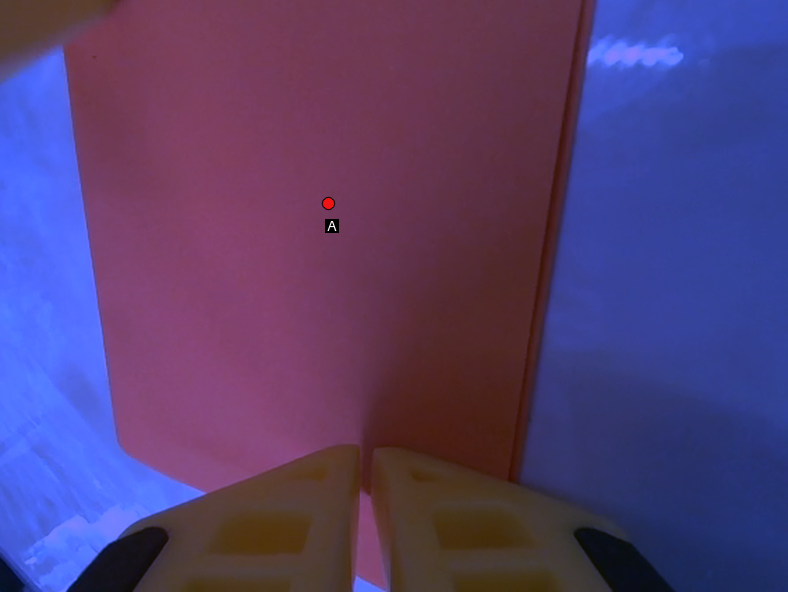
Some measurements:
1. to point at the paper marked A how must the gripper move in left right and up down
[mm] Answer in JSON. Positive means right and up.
{"right_mm": -7, "up_mm": 46}
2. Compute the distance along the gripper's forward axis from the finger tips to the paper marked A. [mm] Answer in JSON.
{"result_mm": 6}
